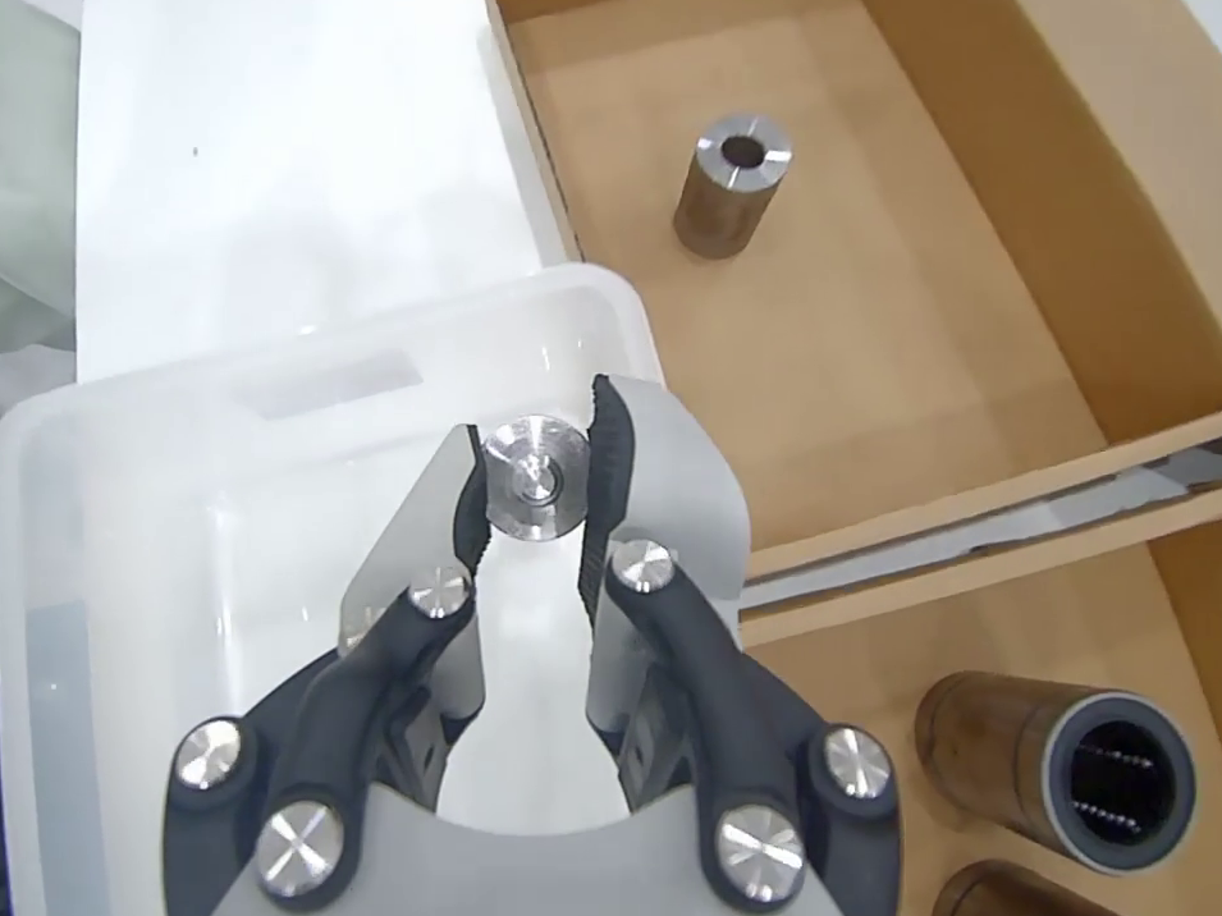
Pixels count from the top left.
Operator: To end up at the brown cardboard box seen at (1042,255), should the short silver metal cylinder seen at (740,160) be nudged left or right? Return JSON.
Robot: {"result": "right"}
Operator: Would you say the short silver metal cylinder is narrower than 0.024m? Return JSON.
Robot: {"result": false}
